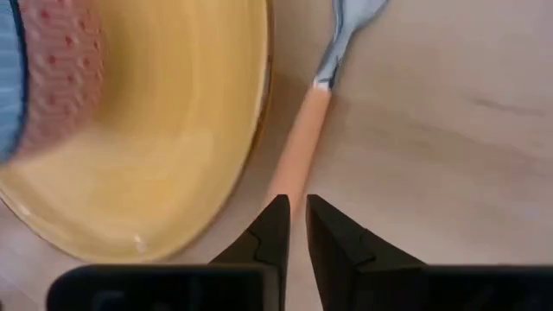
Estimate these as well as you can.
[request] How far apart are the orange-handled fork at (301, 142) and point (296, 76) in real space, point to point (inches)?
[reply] 1.2
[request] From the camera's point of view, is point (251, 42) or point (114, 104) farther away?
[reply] point (114, 104)
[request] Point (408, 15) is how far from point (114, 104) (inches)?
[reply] 6.5
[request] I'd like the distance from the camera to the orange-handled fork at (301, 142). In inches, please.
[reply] 5.2
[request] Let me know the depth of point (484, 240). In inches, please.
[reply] 4.6
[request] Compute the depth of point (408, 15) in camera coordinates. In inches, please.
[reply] 4.3
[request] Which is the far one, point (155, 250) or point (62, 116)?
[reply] point (155, 250)
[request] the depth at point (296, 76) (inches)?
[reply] 5.2
